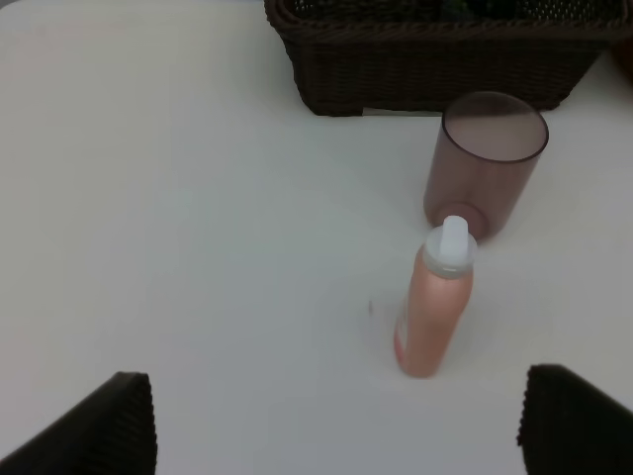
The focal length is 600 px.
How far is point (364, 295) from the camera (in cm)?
43.4
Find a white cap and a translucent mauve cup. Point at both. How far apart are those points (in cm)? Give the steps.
White cap: at (452, 247), depth: about 32.0 cm
Translucent mauve cup: at (485, 167), depth: about 38.4 cm
Gap in the image plane: about 6.1 cm
Depth gap = 38.4 - 32.0 = 6.4 cm
Total distance = sqrt(gap in the image plane^2 + depth gap^2) = sqrt(6.1^2 + 6.4^2) = 8.8 cm
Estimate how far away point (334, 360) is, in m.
0.402
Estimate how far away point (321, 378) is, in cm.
39.5
